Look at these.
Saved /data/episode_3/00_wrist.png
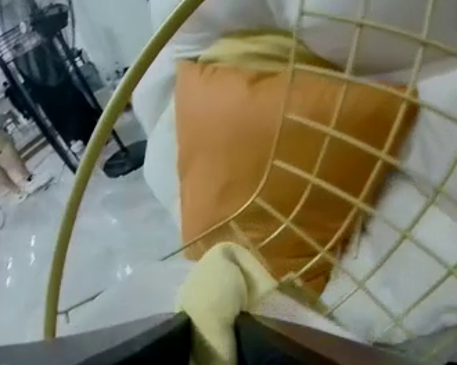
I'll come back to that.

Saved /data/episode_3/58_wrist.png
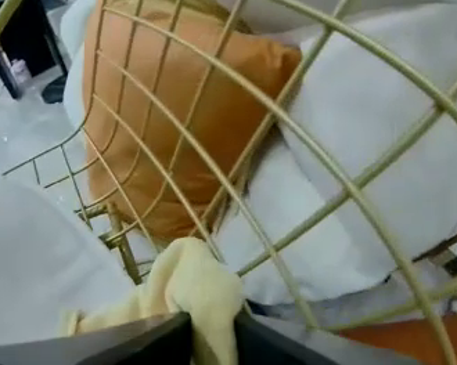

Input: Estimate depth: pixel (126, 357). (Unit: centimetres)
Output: 5.1
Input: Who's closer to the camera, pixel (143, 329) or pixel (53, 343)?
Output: pixel (53, 343)
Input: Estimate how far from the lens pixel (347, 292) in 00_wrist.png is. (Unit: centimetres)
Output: 38.3
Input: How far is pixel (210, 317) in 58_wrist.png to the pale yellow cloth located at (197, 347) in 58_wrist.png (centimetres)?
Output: 2.0
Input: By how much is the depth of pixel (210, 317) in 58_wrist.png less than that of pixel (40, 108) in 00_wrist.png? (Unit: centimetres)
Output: 117.9
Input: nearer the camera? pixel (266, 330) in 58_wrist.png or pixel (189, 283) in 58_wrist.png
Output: pixel (266, 330) in 58_wrist.png
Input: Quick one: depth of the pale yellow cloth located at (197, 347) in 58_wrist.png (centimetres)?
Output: 9.1
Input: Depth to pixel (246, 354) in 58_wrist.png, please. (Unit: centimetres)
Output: 8.3
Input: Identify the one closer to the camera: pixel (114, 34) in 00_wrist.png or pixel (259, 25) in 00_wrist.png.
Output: pixel (259, 25) in 00_wrist.png
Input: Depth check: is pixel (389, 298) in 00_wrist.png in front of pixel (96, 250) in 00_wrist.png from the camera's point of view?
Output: yes
